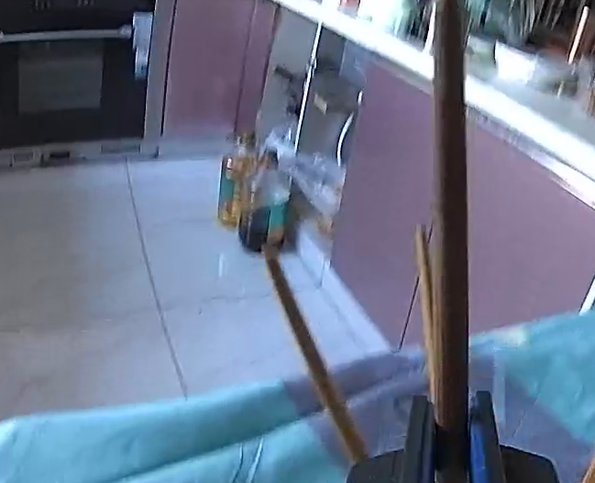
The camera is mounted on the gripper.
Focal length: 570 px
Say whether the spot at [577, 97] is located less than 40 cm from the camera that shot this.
no
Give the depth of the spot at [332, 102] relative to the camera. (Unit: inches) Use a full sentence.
From the lens, the spot at [332, 102] is about 64.6 in away.
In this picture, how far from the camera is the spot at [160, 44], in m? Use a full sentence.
The spot at [160, 44] is at a depth of 2.065 m.
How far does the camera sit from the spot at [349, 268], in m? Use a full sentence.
In this image, the depth of the spot at [349, 268] is roughly 1.500 m.
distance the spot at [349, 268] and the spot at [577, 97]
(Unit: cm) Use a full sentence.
The distance separating the spot at [349, 268] and the spot at [577, 97] is roughly 74.7 cm.
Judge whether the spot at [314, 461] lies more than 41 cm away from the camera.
no
